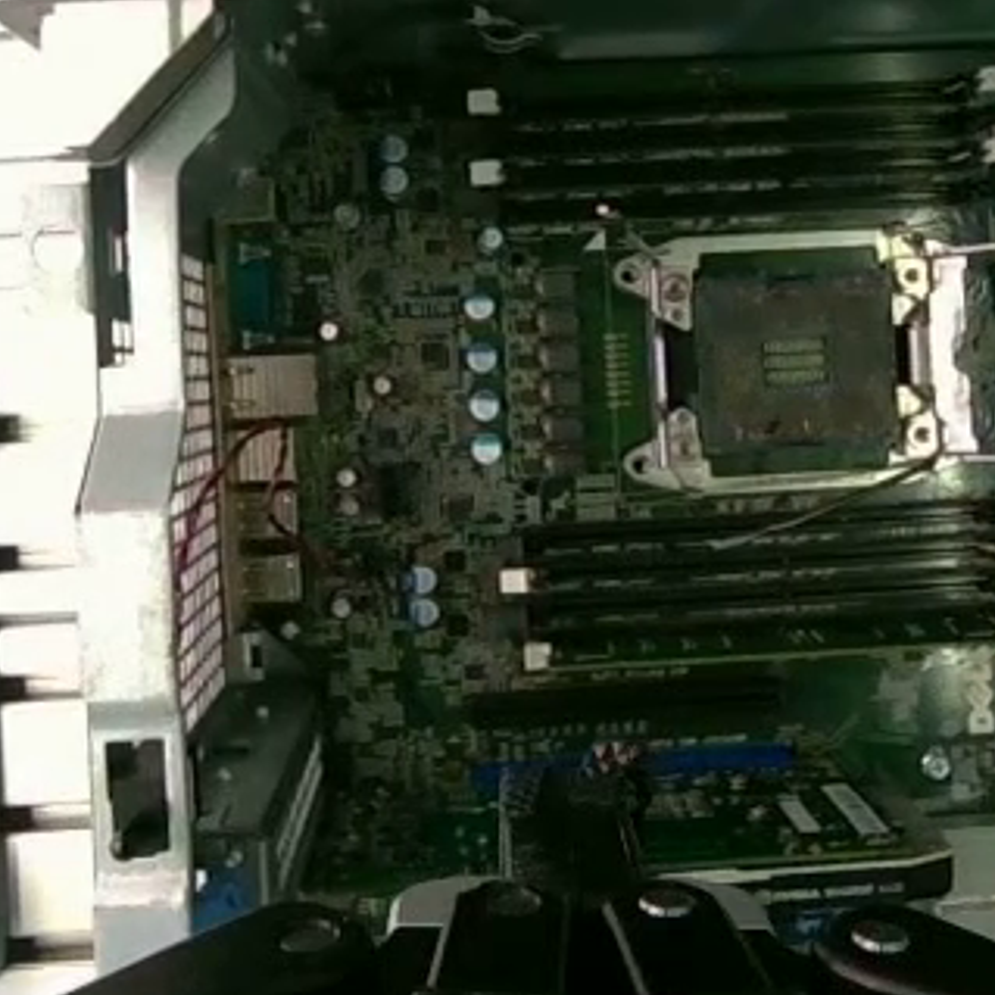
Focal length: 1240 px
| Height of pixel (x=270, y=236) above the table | 2.2 cm |
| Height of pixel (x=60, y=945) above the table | 0.0 cm |
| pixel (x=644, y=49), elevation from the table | 2.0 cm |
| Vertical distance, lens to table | 38.0 cm |
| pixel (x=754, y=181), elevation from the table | 1.8 cm |
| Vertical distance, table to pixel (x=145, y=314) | 15.4 cm |
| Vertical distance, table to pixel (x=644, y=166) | 1.9 cm |
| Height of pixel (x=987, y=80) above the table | 3.2 cm |
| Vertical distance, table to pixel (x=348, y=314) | 1.9 cm |
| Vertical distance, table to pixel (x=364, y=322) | 1.8 cm |
